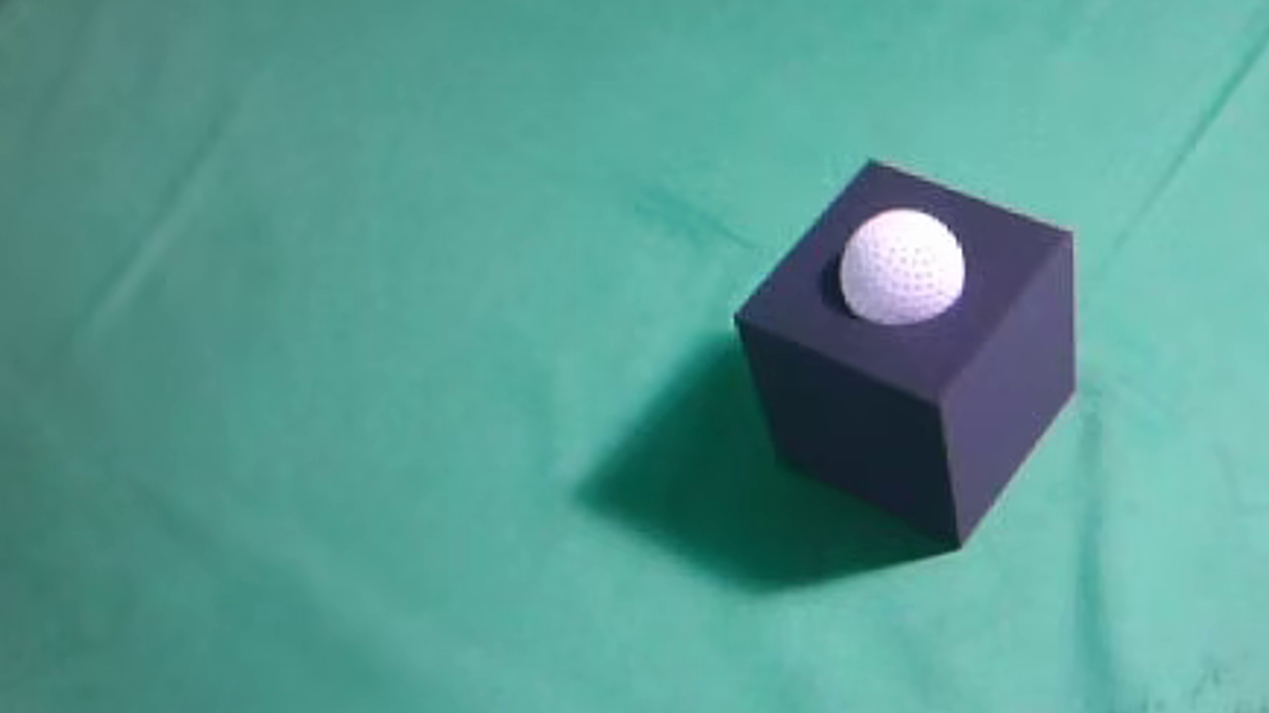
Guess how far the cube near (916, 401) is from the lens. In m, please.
Maybe 0.439 m.

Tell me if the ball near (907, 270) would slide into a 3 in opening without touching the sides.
yep

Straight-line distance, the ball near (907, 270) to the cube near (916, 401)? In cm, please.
roughly 4.3 cm

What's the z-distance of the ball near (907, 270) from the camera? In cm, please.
Estimated at 44.9 cm.

